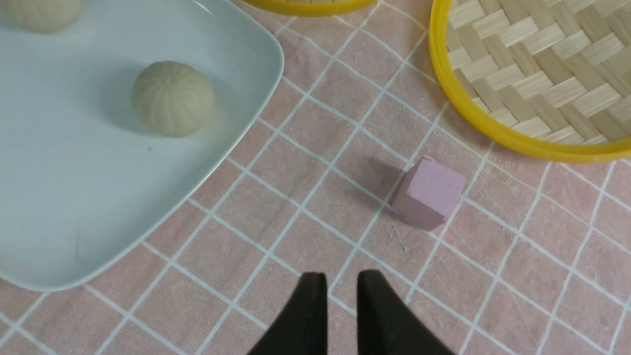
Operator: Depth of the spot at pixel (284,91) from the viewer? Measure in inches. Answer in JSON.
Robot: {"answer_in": 14.2}
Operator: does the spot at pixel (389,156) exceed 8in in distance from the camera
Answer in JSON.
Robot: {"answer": true}
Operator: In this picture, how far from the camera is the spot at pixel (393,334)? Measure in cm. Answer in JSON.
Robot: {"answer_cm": 8.3}
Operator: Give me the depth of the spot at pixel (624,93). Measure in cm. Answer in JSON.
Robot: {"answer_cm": 36.5}
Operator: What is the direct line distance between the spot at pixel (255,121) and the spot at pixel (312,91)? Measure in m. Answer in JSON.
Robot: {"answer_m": 0.053}
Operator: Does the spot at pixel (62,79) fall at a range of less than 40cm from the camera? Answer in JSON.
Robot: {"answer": true}
